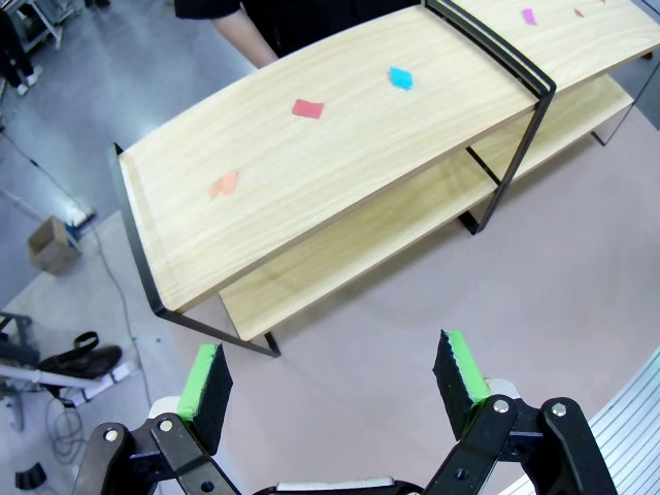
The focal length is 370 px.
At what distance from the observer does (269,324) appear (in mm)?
453

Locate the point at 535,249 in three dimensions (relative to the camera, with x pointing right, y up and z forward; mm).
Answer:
(368, 7, 603)

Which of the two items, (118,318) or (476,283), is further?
(118,318)

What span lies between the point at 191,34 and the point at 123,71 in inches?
22.91

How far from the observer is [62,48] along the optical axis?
268.9cm

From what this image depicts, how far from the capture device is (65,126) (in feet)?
7.089

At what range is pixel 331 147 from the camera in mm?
314

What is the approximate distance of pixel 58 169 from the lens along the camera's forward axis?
6.599ft

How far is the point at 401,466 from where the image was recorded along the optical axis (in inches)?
20.30

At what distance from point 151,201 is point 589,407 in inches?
27.90

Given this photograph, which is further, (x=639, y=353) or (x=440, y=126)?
(x=639, y=353)

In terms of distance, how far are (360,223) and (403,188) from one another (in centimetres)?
7.8

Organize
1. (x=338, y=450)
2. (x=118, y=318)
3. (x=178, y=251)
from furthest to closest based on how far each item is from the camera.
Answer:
(x=118, y=318) > (x=338, y=450) > (x=178, y=251)

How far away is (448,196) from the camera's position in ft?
1.585

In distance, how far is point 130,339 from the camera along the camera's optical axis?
5.016 feet

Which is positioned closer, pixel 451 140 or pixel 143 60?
pixel 451 140

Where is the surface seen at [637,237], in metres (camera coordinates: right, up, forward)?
(0.623, 0.031, 0.576)

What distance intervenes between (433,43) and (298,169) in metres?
0.209

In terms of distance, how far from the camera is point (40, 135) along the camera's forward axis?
2.199 meters

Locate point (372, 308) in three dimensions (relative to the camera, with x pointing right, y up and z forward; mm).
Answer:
(70, -92, 610)

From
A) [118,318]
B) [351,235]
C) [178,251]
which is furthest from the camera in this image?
[118,318]

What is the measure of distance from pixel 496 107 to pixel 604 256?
47.2 cm

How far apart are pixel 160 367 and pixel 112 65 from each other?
2.352 m
